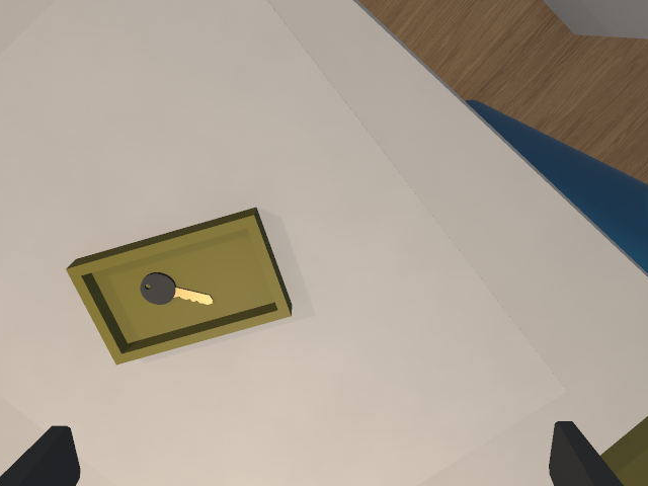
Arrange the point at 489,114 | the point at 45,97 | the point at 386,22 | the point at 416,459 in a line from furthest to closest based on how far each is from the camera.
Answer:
the point at 386,22 → the point at 489,114 → the point at 416,459 → the point at 45,97

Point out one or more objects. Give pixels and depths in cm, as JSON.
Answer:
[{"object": "tray", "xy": [193, 263], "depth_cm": 38.9}, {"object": "key", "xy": [168, 291], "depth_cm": 39.3}]

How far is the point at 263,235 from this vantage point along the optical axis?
0.374 metres

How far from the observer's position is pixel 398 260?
0.394 metres

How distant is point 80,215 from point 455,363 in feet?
0.949

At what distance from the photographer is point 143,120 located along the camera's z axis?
35.6 cm

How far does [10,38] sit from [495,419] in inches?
16.98

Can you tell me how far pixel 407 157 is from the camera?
367 millimetres

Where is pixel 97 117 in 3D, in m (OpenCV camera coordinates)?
(-0.140, -0.078, 0.355)

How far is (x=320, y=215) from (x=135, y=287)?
0.454 feet

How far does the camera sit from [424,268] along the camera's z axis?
0.397 metres

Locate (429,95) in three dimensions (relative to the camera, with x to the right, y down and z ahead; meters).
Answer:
(0.068, -0.094, 0.353)

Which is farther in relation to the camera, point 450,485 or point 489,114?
point 489,114

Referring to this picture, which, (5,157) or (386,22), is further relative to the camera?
(386,22)

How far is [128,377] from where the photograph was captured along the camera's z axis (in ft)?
1.396

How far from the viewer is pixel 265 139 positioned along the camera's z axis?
1.184 feet

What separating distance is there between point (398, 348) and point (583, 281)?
0.146m

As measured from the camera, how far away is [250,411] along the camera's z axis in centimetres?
44.0
